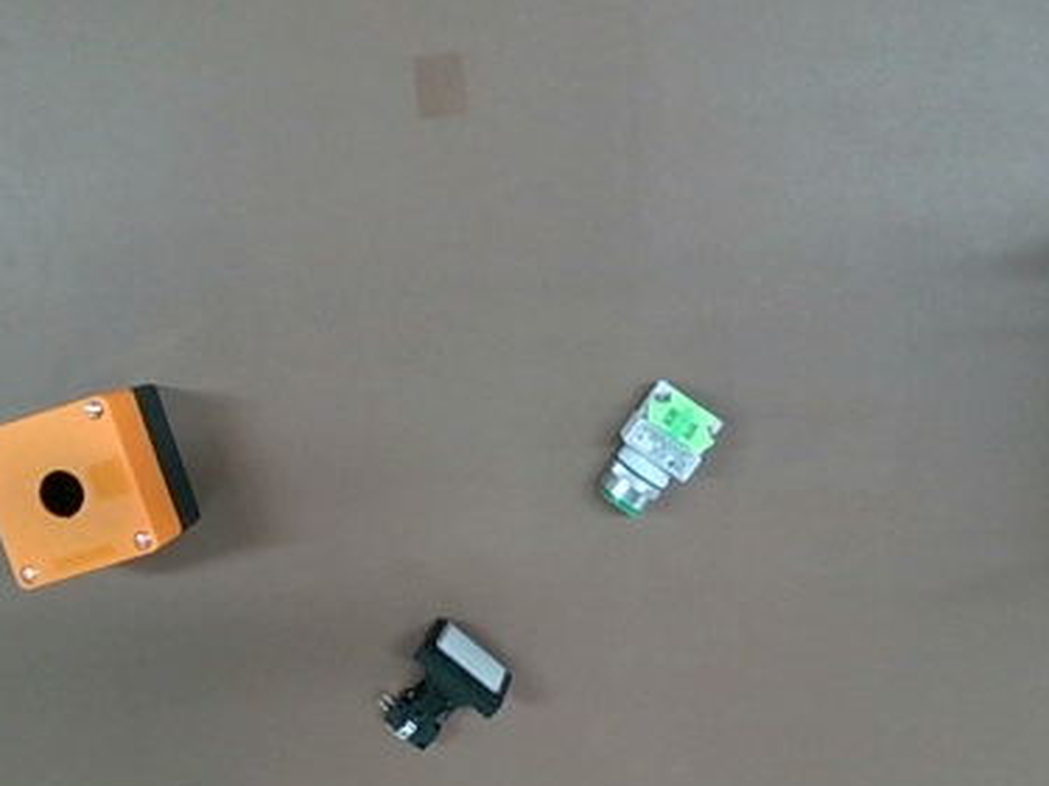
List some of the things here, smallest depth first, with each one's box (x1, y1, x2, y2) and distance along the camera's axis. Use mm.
1. green and white connector: [601, 380, 722, 517], 522 mm
2. black electrical connector: [380, 618, 512, 750], 537 mm

